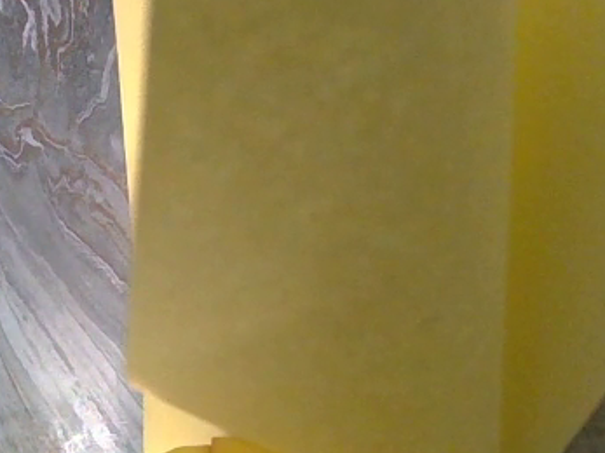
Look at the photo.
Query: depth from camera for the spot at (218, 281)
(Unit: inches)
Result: 3.0 in
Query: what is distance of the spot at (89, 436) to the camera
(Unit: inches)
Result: 5.8 in
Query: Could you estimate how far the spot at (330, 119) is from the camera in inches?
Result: 2.5 in
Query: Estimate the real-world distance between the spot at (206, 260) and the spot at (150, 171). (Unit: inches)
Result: 0.5 in
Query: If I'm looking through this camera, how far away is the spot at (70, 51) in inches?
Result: 4.4 in
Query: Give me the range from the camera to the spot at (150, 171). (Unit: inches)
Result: 3.1 in
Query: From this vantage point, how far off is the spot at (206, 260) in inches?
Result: 3.0 in
